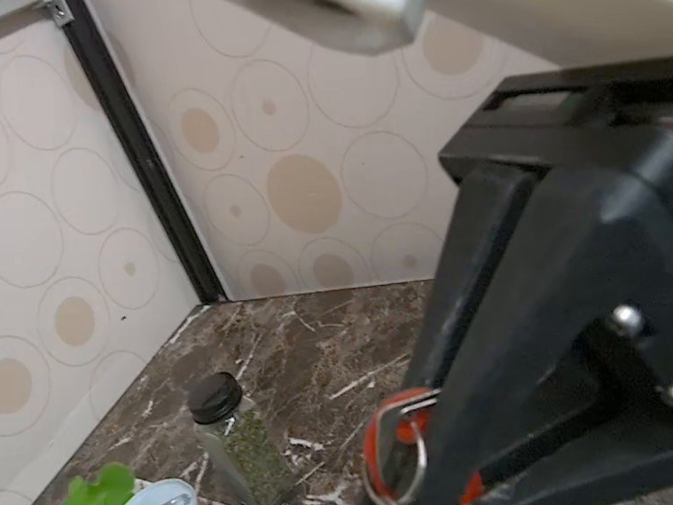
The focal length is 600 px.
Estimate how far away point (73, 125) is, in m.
0.76
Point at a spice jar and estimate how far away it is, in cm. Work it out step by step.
Pixel: (236, 437)
Endpoints: (212, 461), (267, 429)
Apparent span = sqrt((267 - 212)**2 + (461 - 429)**2) = 64 px
Physical span ~ 4.9 cm
Distance from the camera = focal length * physical span / apparent span = 600 * 4.9 / 64 = 45.9 cm
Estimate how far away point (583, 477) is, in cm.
11.8
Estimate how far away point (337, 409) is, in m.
0.55
